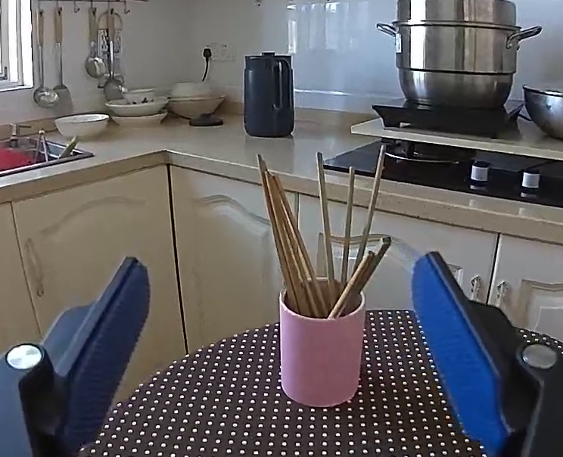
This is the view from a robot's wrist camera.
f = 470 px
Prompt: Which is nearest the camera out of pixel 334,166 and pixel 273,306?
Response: Pixel 334,166, by the look of it.

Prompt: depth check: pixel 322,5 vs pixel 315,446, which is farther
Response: The more distant is pixel 322,5.

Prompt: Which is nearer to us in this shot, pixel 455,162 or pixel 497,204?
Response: pixel 497,204

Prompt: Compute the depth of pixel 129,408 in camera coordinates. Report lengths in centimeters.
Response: That's 43.8cm.

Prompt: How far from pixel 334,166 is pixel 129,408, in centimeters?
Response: About 65.5cm.

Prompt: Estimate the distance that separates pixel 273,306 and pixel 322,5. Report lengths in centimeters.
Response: That's roughly 97.9cm.

